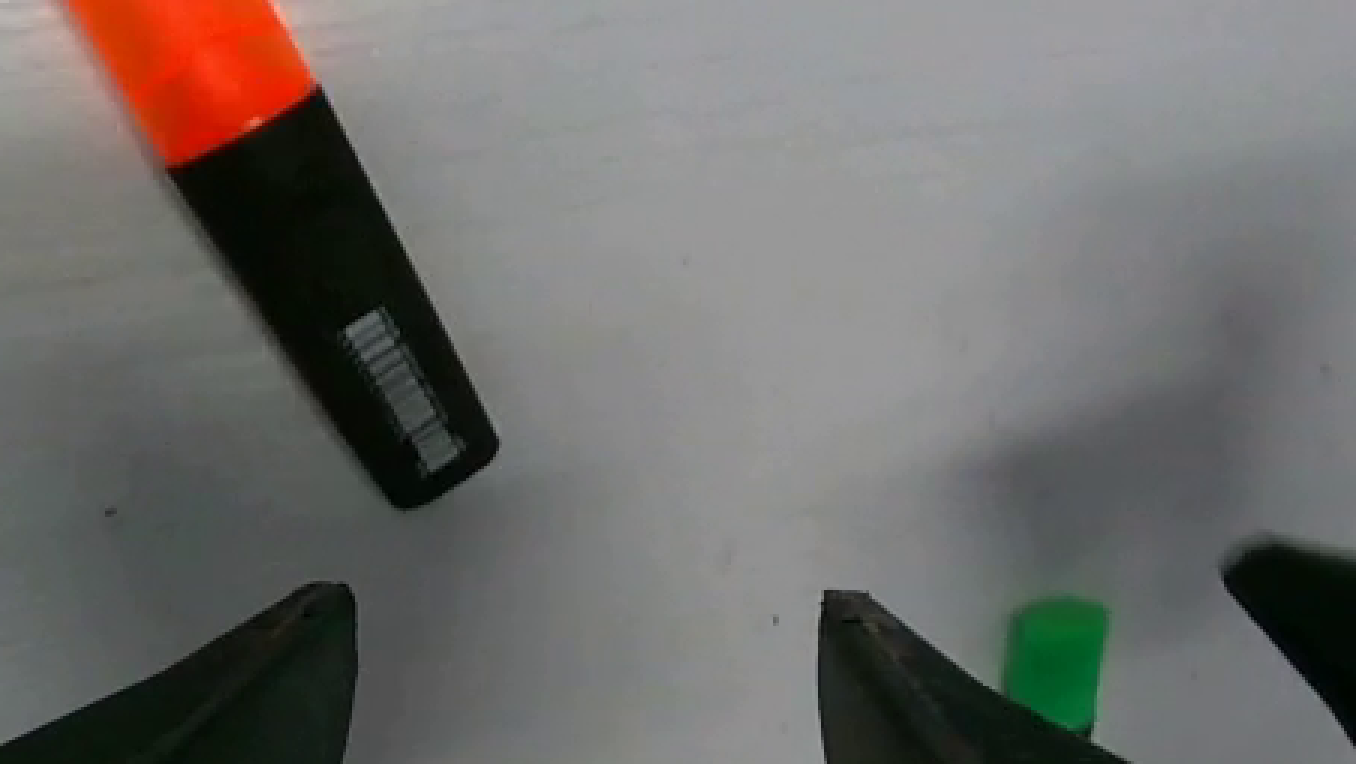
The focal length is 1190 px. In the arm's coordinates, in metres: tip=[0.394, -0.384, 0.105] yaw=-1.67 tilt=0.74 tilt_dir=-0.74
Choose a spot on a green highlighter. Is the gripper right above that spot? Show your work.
Green highlighter: at (1056, 636)
Going straight down, the gripper lands at: (397, 460)
Error right in the picture ≈ 0.173 m
Error up in the picture ≈ -0.072 m
Picture right, in the arm's axes = (cos(yaw), sin(yaw)) = (cos(-1.67), sin(-1.67)) = (-0.099, -0.995)
Picture up, in the arm's axes = (-sin(yaw), cos(yaw)) = (0.995, -0.099)
Move = error right × picture right + error up × picture up = 0.173 × (-0.099, -0.995) + (-0.072) × (0.995, -0.099) = (-0.089, -0.165) m
New position = tip + move = (0.394, -0.384) + (-0.089, -0.165) = (0.305, -0.549) m
Length of the move = √((-0.089)² + (-0.165)²) = 0.187 m
Lined up (within 0.02 m)? 0.187 ≥ 0.02, so no
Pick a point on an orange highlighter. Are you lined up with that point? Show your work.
Orange highlighter: at (169, 1)
Going straight down, the gripper lands at: (397, 460)
Error right in the picture ≈ -0.032 m
Error up in the picture ≈ 0.075 m
Picture right, in the arm's axes = (cos(yaw), sin(yaw)) = (cos(-1.67), sin(-1.67)) = (-0.099, -0.995)
Picture up, in the arm's axes = (-sin(yaw), cos(yaw)) = (0.995, -0.099)
Move = error right × picture right + error up × picture up = -0.032 × (-0.099, -0.995) + 0.075 × (0.995, -0.099) = (0.078, 0.024) m
New position = tip + move = (0.394, -0.384) + (0.078, 0.024) = (0.472, -0.360) m
Length of the move = √(0.078² + 0.024²) = 0.082 m
Lined up (within 0.02 m)? 0.082 ≥ 0.02, so no
